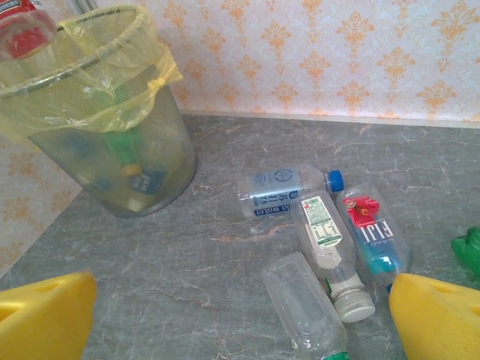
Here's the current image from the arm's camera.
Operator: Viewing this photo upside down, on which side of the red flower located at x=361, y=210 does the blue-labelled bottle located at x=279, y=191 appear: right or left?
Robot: Right.
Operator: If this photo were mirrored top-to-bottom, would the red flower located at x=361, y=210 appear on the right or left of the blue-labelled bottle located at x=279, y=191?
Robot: Right.
